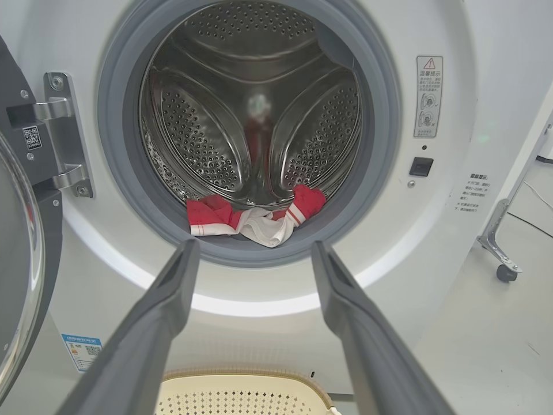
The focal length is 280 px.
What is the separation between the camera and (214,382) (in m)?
0.411

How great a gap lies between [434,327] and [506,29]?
27.82 inches

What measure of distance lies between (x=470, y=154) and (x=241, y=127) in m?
0.448

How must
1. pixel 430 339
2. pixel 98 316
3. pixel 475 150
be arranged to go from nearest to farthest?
pixel 475 150
pixel 98 316
pixel 430 339

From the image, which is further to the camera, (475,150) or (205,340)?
(205,340)

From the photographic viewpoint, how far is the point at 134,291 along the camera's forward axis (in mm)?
373

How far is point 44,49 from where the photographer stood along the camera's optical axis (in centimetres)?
25.8

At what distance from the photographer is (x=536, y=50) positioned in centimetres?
25.9

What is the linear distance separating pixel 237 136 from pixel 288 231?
1.082 feet

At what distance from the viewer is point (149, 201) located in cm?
34.1

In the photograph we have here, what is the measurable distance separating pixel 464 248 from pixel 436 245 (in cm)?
3.7

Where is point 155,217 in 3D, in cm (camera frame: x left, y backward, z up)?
(15.4, -35.0, -1.3)

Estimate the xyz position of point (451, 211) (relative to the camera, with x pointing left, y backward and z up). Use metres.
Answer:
(-0.198, -0.331, -0.005)

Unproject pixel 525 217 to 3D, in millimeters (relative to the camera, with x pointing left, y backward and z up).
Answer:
(-1305, -1517, -50)

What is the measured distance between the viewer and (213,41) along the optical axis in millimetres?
550

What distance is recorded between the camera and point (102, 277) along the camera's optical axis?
363 mm

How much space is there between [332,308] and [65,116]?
1.088ft

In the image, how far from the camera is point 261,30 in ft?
1.791

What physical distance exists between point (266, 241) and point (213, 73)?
1.264 feet

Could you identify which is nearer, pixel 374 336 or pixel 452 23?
pixel 374 336

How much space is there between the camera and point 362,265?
38.0 centimetres

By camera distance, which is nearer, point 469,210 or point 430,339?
point 469,210

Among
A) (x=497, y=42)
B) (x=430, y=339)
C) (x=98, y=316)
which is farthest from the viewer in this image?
(x=430, y=339)
